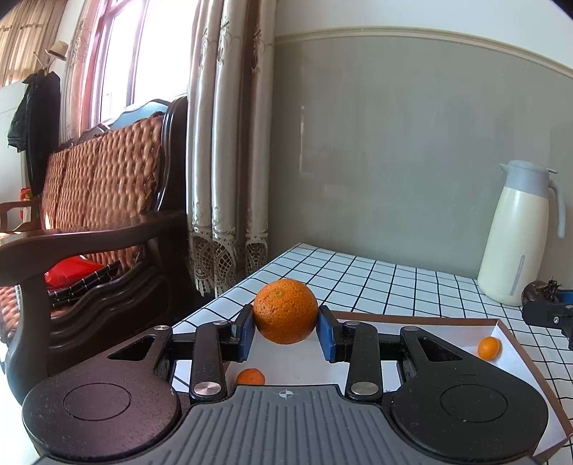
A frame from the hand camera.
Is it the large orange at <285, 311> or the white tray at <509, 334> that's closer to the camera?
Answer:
large orange
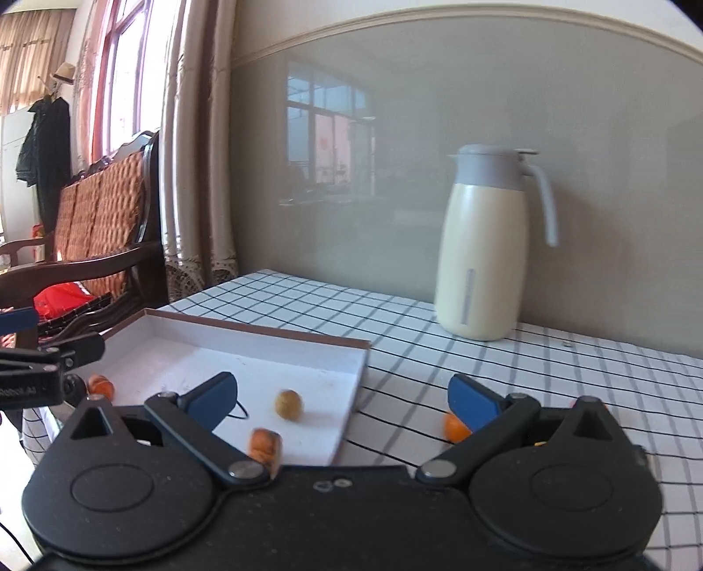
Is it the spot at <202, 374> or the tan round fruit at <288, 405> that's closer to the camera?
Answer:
tan round fruit at <288, 405>
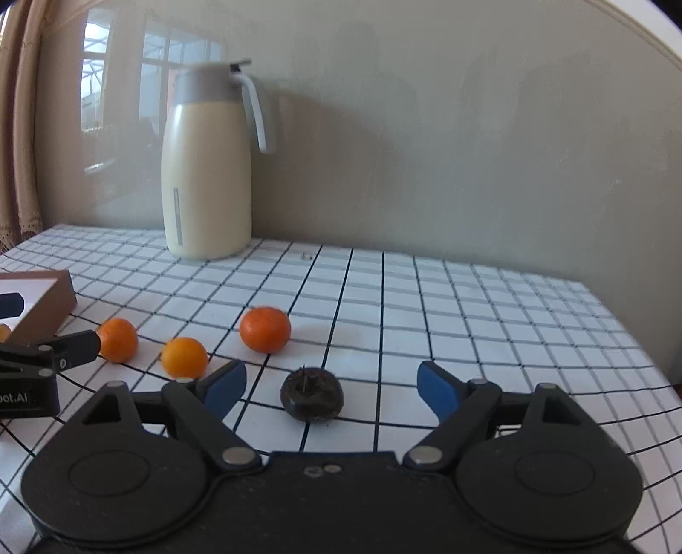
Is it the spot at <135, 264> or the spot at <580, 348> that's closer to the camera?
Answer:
spot at <580, 348>
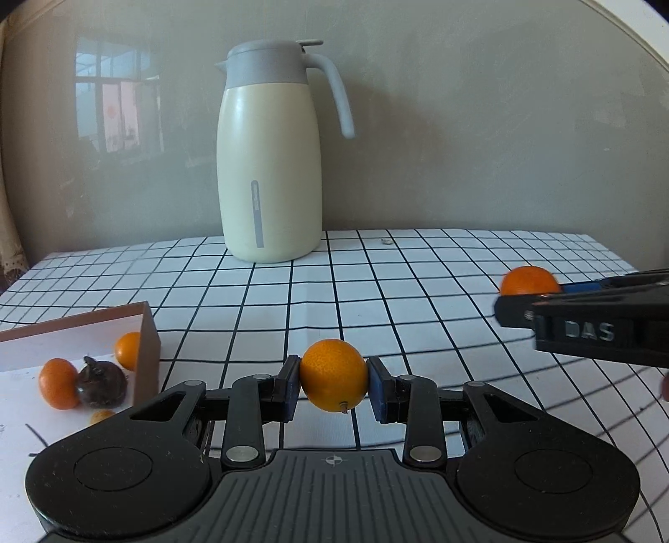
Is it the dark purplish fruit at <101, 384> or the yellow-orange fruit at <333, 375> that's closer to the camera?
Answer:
yellow-orange fruit
